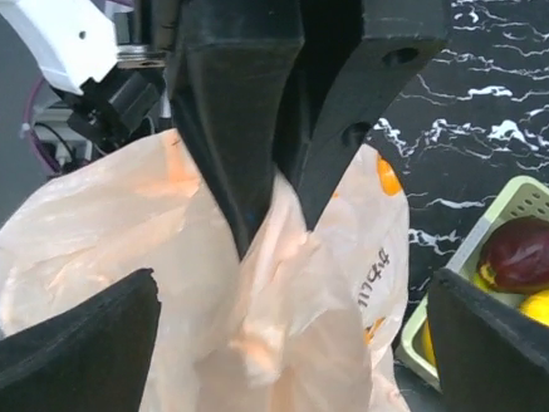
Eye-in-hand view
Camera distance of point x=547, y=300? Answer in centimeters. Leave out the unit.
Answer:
50.1
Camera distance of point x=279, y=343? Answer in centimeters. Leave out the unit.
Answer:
13.9
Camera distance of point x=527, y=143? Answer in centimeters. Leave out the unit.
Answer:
61.0
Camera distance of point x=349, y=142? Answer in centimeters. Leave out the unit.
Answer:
14.9
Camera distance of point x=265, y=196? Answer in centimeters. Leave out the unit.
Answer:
15.5
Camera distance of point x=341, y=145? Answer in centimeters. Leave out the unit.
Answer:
14.8
